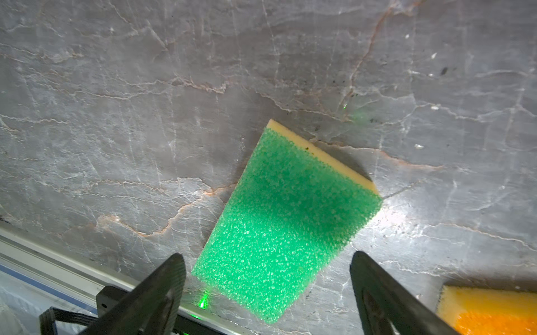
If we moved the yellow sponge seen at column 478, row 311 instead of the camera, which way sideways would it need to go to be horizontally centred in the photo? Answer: Left.
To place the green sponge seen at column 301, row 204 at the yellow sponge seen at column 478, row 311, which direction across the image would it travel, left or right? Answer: Right.
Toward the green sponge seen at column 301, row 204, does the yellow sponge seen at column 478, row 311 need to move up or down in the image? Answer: Up.
